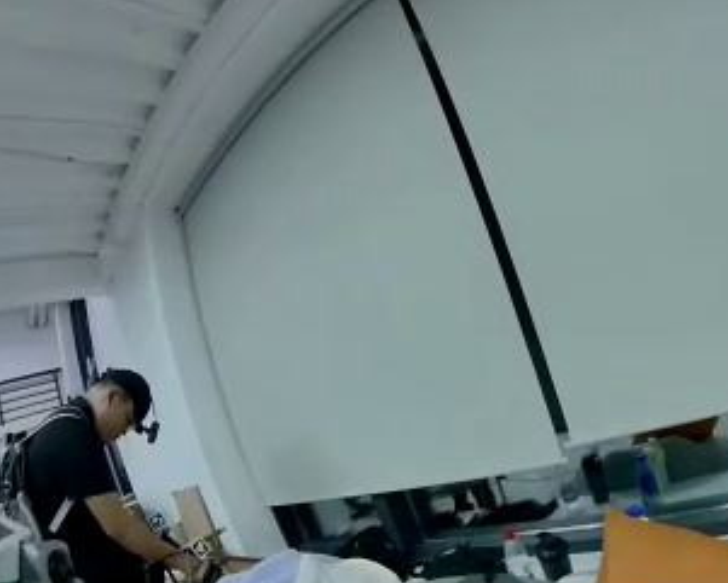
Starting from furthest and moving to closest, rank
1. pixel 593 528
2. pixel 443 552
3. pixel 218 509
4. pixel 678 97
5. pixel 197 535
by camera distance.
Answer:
pixel 197 535 → pixel 218 509 → pixel 443 552 → pixel 593 528 → pixel 678 97

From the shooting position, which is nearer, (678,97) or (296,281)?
(678,97)

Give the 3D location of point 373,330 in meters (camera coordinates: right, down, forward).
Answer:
(0.030, 0.125, 1.242)

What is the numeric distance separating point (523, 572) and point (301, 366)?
1124 millimetres

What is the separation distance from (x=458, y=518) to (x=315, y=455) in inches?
27.23

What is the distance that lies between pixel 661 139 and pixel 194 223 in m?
2.225

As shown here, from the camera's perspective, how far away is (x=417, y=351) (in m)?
1.115

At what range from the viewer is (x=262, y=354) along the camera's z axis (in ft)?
5.639

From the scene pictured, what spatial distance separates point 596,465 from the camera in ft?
3.495

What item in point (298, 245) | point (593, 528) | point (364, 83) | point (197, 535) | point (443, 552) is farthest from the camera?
point (197, 535)

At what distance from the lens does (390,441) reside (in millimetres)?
1188

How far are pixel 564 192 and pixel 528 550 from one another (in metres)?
1.030

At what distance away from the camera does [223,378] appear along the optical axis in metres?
2.017

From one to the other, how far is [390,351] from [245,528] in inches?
54.77

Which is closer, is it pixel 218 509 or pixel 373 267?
pixel 373 267

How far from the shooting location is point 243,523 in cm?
175.4

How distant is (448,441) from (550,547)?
1.479 ft

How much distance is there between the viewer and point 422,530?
1282 mm

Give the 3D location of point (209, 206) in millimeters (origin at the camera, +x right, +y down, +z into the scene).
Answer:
(-828, -467, 2100)

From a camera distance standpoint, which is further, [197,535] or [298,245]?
[197,535]

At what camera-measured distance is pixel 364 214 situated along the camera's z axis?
128.5 centimetres

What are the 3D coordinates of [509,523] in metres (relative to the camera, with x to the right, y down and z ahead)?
(0.528, 0.893, 1.149)

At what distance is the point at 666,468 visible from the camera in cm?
90.0
